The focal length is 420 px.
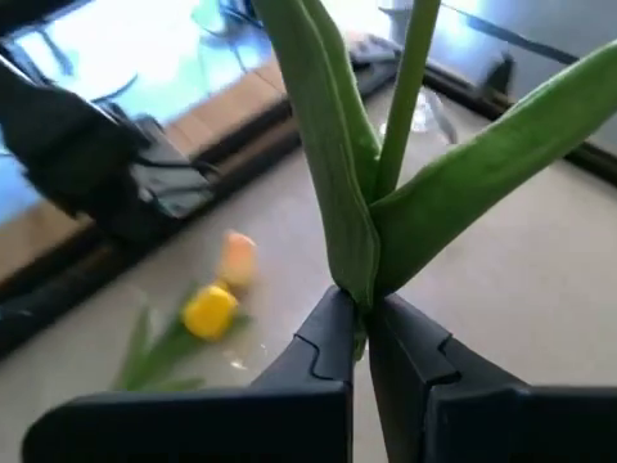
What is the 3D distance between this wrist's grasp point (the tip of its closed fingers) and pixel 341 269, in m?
0.013

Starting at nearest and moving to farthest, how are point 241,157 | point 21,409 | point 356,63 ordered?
point 21,409
point 241,157
point 356,63

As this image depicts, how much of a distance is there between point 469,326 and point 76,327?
361 millimetres

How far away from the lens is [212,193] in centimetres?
45.2

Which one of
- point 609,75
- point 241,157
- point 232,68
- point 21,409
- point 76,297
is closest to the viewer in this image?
point 609,75

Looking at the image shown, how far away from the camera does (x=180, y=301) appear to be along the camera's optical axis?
15.72 inches

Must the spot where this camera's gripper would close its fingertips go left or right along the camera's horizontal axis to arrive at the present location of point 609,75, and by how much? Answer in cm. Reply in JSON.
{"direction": "right", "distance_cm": 5.4}

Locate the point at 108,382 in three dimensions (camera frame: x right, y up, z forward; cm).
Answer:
(-17.2, -13.1, 36.6)

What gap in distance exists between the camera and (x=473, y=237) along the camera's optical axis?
373 millimetres

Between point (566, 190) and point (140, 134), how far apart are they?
465mm

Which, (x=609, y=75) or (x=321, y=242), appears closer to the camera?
(x=609, y=75)

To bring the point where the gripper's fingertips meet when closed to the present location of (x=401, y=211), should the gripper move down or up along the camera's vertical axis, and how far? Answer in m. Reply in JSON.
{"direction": "up", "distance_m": 0.023}

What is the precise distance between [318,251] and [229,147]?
0.588 feet

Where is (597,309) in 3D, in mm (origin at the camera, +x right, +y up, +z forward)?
(227, -61, 312)

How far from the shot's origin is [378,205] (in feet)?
0.333

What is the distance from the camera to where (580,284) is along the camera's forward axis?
32.6 cm

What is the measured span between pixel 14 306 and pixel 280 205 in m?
0.269

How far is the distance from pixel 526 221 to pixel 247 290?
265mm

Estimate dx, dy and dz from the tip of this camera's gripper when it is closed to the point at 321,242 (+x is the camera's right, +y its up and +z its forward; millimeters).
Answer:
(-3, 8, 296)

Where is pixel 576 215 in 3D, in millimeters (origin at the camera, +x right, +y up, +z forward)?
(243, 15, 361)

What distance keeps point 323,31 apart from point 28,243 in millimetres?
495

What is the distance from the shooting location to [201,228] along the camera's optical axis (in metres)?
0.446

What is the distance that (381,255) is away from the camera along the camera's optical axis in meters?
0.103

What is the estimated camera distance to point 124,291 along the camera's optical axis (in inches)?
16.55

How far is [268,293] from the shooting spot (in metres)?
0.384

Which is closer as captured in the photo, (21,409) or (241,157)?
(21,409)

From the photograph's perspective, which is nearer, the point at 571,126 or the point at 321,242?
the point at 571,126
